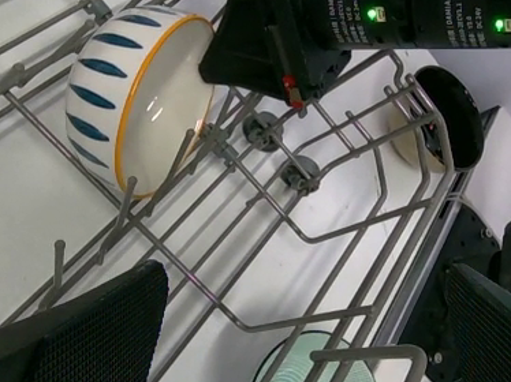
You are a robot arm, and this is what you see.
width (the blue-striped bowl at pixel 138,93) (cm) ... 9
